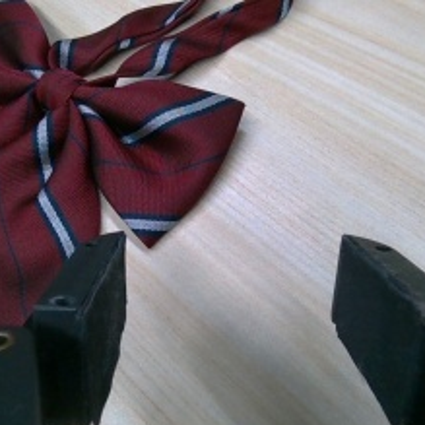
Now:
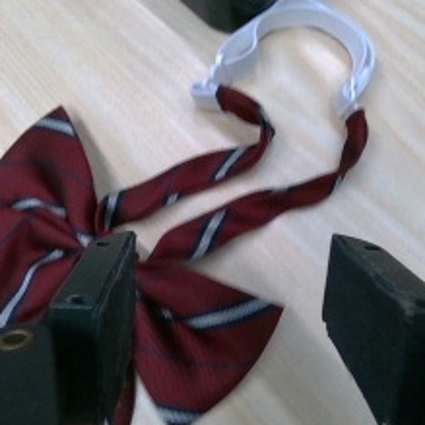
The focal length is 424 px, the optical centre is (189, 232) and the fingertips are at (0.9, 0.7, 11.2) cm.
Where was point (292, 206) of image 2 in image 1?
[245, 36]
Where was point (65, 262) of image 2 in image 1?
[21, 103]
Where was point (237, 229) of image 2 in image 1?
[192, 56]
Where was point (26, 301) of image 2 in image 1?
out of view
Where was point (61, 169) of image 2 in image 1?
[12, 24]
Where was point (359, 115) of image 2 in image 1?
out of view
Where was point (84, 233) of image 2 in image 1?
[38, 68]
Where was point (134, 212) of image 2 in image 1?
[89, 58]
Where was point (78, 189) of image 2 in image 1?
[29, 31]
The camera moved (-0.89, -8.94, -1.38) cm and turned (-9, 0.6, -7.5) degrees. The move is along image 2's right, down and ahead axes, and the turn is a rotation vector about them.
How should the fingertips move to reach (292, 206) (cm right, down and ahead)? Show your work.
In image 1: (245, 36)
Lens distortion: small
With the camera's turn undone = (245, 36) rotated by (9, -0.6, 7.5) degrees = (277, -41)
Parallax in y = -41 - 206 = -247 px
Pixels from centre = -41 - 232 = -273 px
Depth = (focal length · move down - pixels from centre · move ahead) / parallax = (424 · (-8.94) - (-273) · (-1.38)) / (-247) = (-3790.56 - 376.74) / (-247) = -4167.3 / (-247) = 16.9 cm
Right of the camera = (x - centre x) · depth / focal length = (292 - 189) · 16.9 / 424 = 4.1 cm
Down from the camera = (y - centre y) · depth / focal length = (206 - 232) · 16.9 / 424 = -1.0 cm
From the fingertips = (right, down, depth) - fingertips = (4.1, -1.0, 16.9) - (0.9, 0.7, 11.2) = (3.2, -1.7, 5.7) cm
Would the fingertips close on that exact spot? no
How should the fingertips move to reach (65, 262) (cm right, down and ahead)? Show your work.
In image 1: (21, 103)
Lens distortion: small
With the camera's turn undone = (21, 103) rotated by (9, -0.6, 7.5) degrees = (28, 2)
Parallax in y = 2 - 262 = -260 px
Pixels from centre = 2 - 232 = -230 px
Depth = (focal length · move down - pixels from centre · move ahead) / parallax = (424 · (-8.94) - (-230) · (-1.38)) / (-260) = (-3790.56 - 317.4) / (-260) = -4107.96 / (-260) = 15.8 cm
Right of the camera = (x - centre x) · depth / focal length = (65 - 189) · 15.8 / 424 = -4.6 cm
Down from the camera = (y - centre y) · depth / focal length = (262 - 232) · 15.8 / 424 = 1.1 cm
From the fingertips = (right, down, depth) - fingertips = (-4.6, 1.1, 15.8) - (0.9, 0.7, 11.2) = (-5.5, 0.4, 4.6) cm
Would the fingertips close on that exact spot? no
